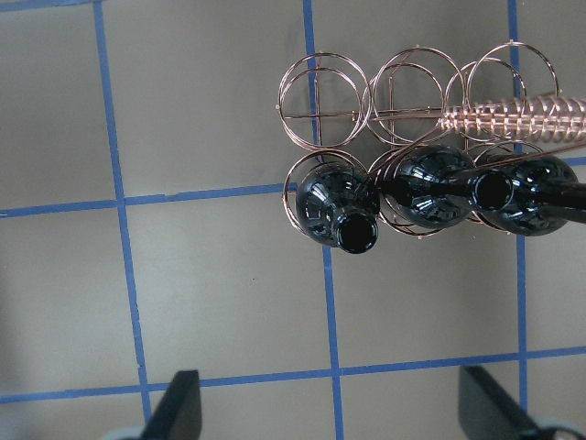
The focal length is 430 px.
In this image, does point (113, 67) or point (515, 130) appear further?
point (113, 67)

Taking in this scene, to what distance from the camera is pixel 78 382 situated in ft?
1.777

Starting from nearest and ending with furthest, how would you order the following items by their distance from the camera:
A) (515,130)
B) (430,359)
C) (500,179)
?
(515,130) < (500,179) < (430,359)

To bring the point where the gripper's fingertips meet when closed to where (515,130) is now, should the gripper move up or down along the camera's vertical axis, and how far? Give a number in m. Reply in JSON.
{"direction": "up", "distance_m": 0.098}

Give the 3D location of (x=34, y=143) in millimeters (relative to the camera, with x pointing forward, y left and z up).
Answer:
(507, 311, 92)

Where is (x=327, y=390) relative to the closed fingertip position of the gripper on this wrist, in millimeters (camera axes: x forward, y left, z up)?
(381, -29, -158)

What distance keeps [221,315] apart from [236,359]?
0.198 ft

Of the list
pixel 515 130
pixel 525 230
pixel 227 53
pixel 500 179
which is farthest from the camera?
pixel 227 53

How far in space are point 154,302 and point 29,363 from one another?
18.2 cm

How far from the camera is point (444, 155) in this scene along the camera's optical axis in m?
0.344

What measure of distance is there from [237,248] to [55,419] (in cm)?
32.8

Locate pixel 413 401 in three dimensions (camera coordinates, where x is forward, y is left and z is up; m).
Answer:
(0.542, -0.151, -0.232)

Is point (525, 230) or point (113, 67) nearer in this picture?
point (525, 230)

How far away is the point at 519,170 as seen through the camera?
0.352 m

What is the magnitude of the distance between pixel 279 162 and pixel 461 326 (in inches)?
11.92

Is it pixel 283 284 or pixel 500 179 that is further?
pixel 283 284

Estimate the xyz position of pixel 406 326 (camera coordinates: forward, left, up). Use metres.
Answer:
(0.531, -0.138, -0.133)

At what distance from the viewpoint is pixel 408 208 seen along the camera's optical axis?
351 millimetres

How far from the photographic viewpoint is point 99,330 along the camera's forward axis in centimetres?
53.4

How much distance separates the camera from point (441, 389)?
54.0cm

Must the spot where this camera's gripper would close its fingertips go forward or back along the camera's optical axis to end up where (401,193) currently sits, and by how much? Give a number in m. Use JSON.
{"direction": "forward", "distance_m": 0.197}

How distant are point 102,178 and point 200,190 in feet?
0.392

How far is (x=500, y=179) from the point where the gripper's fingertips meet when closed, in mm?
173

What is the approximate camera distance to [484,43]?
49.3cm

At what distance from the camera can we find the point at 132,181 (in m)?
0.512

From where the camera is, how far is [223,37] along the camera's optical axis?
1.615ft

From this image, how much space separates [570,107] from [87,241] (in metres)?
0.508
